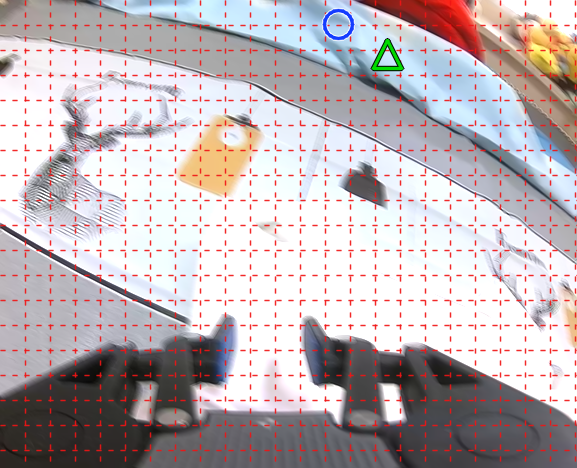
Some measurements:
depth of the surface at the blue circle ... 508 millimeters
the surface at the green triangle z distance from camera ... 510 millimeters
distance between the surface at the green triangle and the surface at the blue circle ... 107 millimeters
